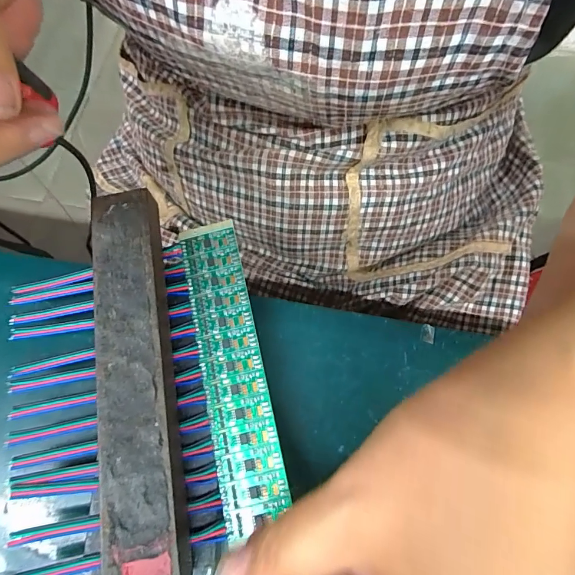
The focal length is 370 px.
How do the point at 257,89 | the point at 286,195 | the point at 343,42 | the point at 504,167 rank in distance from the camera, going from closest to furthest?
1. the point at 343,42
2. the point at 257,89
3. the point at 286,195
4. the point at 504,167

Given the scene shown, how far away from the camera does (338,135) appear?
0.246 metres

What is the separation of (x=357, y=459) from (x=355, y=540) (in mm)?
21

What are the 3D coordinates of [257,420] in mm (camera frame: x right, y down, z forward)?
(-15, 66, 184)

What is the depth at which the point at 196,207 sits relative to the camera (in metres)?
0.309

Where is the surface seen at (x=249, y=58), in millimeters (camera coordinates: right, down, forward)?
(-17, -105, 169)

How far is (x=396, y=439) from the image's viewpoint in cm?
10.6

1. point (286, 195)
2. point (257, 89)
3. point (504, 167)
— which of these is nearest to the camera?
point (257, 89)

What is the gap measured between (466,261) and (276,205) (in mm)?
155

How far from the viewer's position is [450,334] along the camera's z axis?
0.216m

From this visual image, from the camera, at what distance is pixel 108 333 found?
179 mm

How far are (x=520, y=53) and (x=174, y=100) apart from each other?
21.8cm

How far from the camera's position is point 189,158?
276 mm

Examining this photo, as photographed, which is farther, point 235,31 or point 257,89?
point 257,89

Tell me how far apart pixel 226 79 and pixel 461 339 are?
19.5cm

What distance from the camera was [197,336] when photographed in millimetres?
199

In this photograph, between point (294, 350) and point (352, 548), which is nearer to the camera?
point (352, 548)

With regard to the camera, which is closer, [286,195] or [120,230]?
[120,230]

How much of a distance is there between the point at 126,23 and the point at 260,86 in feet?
0.239

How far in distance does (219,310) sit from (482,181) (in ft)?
0.826

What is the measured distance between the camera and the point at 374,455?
0.353 feet

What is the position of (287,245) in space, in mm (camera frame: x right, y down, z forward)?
(0, -34, 303)

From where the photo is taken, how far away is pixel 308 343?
0.709 feet
